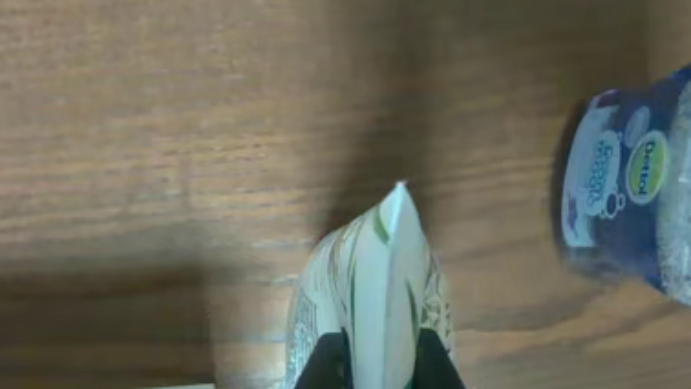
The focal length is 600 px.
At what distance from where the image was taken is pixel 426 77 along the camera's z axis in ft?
0.866

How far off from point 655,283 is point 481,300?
0.301ft

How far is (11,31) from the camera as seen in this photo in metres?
0.263

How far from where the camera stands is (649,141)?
0.603 ft

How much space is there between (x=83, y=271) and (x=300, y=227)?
3.76 inches

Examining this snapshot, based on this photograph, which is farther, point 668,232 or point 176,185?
point 176,185

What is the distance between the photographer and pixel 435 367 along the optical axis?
0.080 metres

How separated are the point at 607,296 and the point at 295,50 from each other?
0.591ft

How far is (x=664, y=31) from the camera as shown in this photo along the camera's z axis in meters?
0.264

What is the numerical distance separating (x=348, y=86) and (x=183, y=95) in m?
0.073

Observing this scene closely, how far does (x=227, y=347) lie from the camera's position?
0.266 meters

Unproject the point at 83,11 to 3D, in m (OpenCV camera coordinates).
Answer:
(-0.115, -0.081, 0.263)

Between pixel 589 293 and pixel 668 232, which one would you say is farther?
pixel 589 293

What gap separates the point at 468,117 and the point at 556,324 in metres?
0.101

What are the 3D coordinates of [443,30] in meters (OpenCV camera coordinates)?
(0.045, -0.075, 0.264)

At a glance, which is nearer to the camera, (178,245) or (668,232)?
(668,232)

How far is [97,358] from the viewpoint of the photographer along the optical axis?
0.871 feet

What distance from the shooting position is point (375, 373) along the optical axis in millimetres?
77

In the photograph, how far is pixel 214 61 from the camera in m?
0.264

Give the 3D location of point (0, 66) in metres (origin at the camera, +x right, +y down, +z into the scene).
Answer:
(-0.150, -0.056, 0.264)

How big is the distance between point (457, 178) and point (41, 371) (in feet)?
0.653
